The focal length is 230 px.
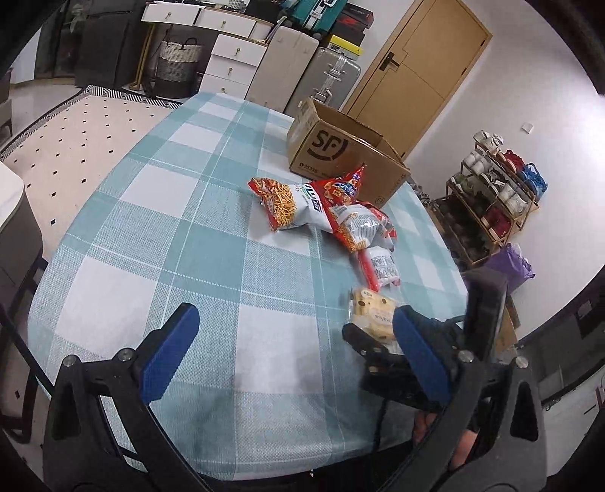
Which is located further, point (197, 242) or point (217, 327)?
point (197, 242)

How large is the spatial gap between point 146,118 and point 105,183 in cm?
155.5

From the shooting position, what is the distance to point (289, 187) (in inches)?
11.70

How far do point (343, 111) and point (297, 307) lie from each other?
2.57m

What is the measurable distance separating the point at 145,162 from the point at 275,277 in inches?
10.35

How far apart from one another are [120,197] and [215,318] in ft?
0.64

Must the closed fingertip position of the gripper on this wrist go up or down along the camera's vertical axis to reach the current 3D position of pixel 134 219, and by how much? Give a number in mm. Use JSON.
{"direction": "up", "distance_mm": 57}

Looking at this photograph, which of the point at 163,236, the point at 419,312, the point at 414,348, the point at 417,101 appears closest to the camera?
the point at 414,348

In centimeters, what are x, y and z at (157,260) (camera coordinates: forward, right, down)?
(21.1, -14.4, 2.3)

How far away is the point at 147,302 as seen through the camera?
179mm

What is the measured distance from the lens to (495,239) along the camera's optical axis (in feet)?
4.26

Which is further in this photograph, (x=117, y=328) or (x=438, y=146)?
(x=438, y=146)

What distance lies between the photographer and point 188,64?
1.39 m

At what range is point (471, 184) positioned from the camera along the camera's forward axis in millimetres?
1638

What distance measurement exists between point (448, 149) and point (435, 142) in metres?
0.25

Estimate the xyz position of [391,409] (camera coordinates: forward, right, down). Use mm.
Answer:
(202, 113, 202)

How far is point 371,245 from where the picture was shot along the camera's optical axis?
333 mm

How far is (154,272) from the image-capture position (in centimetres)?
20.2

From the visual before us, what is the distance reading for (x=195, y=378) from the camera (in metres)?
0.16

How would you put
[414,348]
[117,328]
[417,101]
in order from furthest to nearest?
[417,101], [117,328], [414,348]

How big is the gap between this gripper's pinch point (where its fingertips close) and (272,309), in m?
0.12

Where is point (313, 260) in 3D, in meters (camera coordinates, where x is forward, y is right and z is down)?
(0.317, 0.024, 0.030)

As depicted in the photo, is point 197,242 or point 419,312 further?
point 419,312

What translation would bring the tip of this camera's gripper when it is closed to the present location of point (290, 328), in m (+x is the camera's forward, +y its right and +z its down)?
(0.102, -0.006, 0.060)

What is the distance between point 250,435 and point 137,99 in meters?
2.23

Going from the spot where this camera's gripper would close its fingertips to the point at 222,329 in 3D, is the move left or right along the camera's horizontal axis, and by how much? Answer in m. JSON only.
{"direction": "left", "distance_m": 0.069}

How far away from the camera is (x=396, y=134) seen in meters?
2.49
